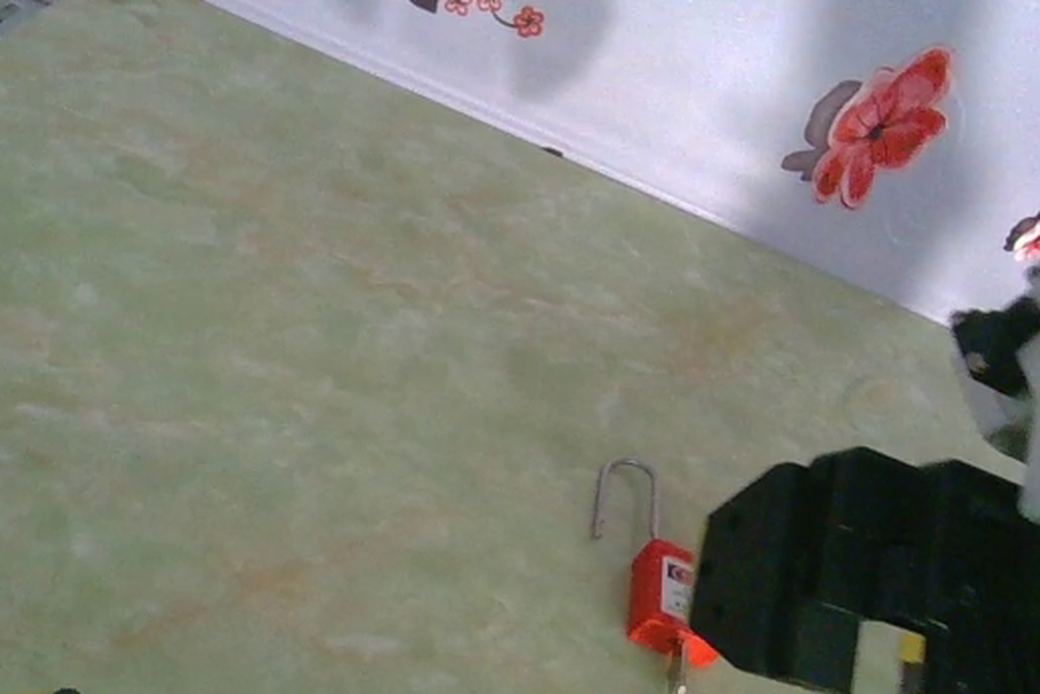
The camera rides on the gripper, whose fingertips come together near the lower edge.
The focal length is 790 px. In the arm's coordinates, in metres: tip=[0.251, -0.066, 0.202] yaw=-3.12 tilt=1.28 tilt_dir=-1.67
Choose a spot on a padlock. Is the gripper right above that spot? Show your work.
Padlock: pixel (662, 594)
Where the gripper would land: below the image
Error right in the image ≈ 0.149 m
Error up in the image ≈ 0.141 m
Image right, in the arm's axes = (cos(yaw), sin(yaw)) = (cos(-3.12), sin(-3.12)) = (-1.000, -0.022)
Image up, in the arm's axes = (-sin(yaw), cos(yaw)) = (0.022, -1.000)
Move = error right × image right + error up × image up = 0.149 × (-1.000, -0.022) + 0.141 × (0.022, -1.000) = (-0.146, -0.144) m
Target = tip + move = (0.251, -0.066) + (-0.146, -0.144) = (0.105, -0.210) m
Length of the move = √((-0.146)² + (-0.144)²) = 0.205 m
Lined up (within 0.02 m)? 0.205 ≥ 0.02, so no
